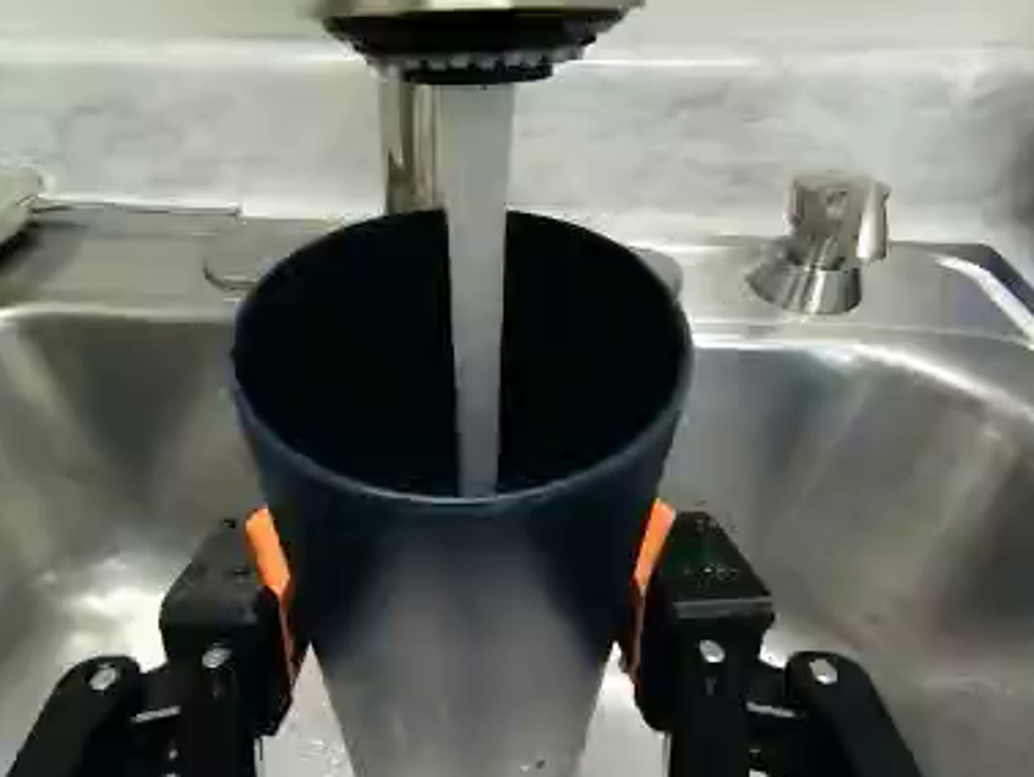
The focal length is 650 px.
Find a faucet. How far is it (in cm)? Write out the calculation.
Pixel: (835, 209)
Endpoints: (794, 311), (860, 176)
Apparent size = sqrt((860 - 794)^2 + (311 - 176)^2) = 150 px
Physical size ≈ 6.8 cm
Distance from the camera = focal length * physical size / apparent size = 650 * 6.8 / 150 = 29.5 cm
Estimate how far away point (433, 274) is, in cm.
13.1
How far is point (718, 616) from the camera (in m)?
0.119
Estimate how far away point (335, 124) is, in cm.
39.6
